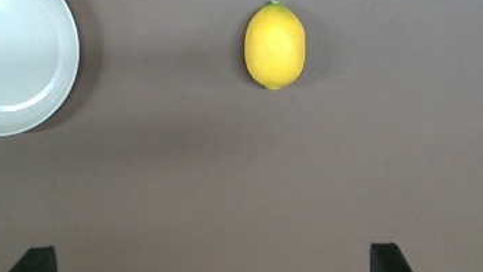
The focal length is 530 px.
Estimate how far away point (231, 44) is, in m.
0.586
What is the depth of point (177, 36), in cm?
58.6
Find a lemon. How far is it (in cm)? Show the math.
Location: (276, 32)
Edge pixels: (244, 44), (305, 44)
Apparent size = 305 - 244 = 61 px
Physical size ~ 6.1 cm
Depth = focal length * physical size / apparent size = 530 * 6.1 / 61 = 53.0 cm
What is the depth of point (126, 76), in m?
0.593
